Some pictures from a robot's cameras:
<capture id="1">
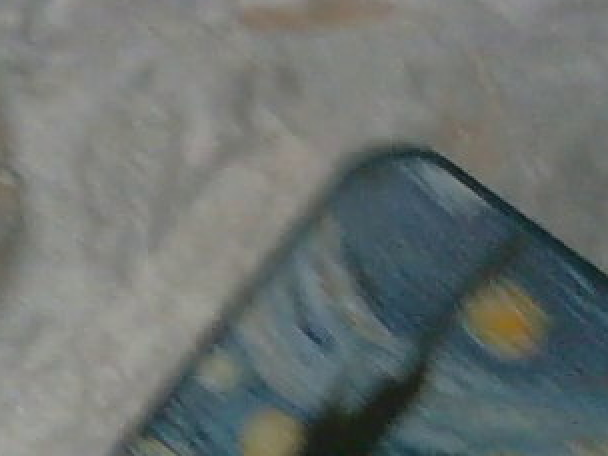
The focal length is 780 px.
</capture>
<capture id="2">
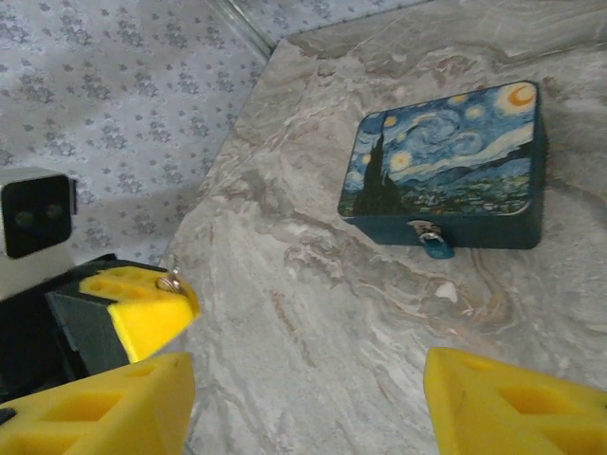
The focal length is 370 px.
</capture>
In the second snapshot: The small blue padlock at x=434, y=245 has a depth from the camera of 35.6 cm.
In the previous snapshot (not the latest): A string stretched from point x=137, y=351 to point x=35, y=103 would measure 8.1 cm.
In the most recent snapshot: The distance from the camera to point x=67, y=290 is 18.0 cm.
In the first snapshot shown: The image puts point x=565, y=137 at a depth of 22.1 cm.
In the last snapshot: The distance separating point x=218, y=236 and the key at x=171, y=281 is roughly 44.0 cm.
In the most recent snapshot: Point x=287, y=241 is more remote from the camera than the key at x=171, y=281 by 33.0 cm.
